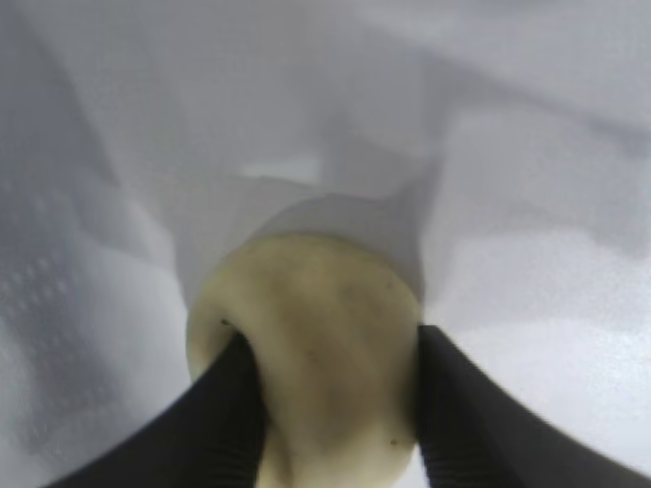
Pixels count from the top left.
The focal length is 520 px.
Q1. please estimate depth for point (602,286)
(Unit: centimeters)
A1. 13.5 cm

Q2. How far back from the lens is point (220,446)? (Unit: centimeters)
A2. 8.0 cm

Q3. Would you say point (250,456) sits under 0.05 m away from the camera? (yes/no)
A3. no

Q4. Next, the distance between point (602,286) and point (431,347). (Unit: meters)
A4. 0.058 m

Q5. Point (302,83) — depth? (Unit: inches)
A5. 5.1 in

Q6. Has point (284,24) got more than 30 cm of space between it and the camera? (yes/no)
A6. no

